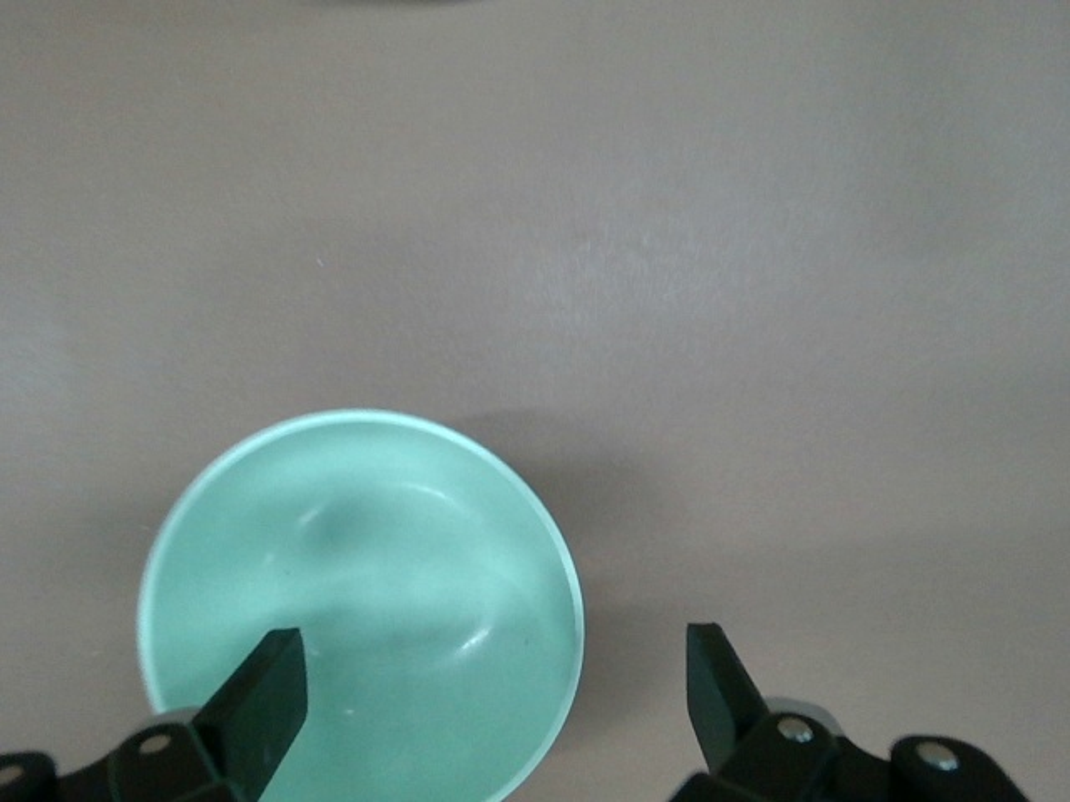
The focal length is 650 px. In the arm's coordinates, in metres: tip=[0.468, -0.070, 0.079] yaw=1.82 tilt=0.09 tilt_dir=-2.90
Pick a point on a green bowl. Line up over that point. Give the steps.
Green bowl: at (370, 530)
Spot straight below the gripper: (507, 568)
Offset right in the picture ≈ -0.049 m
Offset up in the picture ≈ 0.015 m
Picture right, in the arm's axes = (cos(yaw), sin(yaw)) = (cos(1.82), sin(1.82)) = (-0.247, 0.969)
Picture up, in the arm's axes = (-sin(yaw), cos(yaw)) = (-0.969, -0.247)
Move = offset right × picture right + offset up × picture up = -0.049 × (-0.247, 0.969) + 0.015 × (-0.969, -0.247) = (-0.002, -0.051) m
Target = tip + move = (0.468, -0.070) + (-0.002, -0.051) = (0.466, -0.121) m
Distance to move = √((-0.002)² + (-0.051)²) = 0.051 m
Already lined up (within 0.02 m)? 0.051 ≥ 0.02, so no
